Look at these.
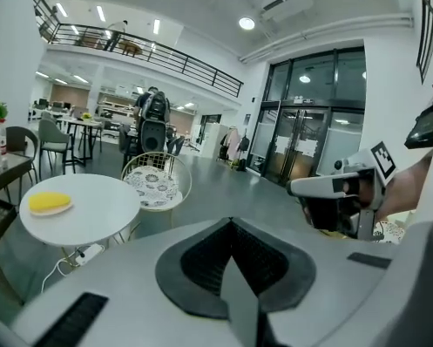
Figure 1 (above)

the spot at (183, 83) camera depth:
3.94 metres
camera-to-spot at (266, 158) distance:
4.35 metres
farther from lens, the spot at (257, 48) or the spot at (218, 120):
the spot at (218, 120)
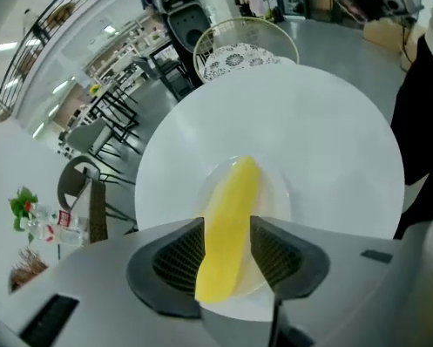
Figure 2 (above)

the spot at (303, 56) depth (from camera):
1.14 metres
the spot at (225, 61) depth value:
0.56 metres
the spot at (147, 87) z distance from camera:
2.74 metres
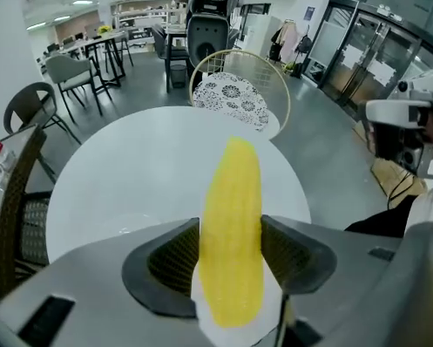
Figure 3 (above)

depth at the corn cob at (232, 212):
0.10 metres
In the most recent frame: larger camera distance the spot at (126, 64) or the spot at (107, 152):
the spot at (126, 64)
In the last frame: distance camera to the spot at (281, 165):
0.27 metres
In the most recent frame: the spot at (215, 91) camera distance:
0.60 metres
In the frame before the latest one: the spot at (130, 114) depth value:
2.21 metres
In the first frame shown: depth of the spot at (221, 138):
5.70 metres
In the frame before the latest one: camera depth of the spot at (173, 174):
0.25 metres
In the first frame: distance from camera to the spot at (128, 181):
0.92 metres
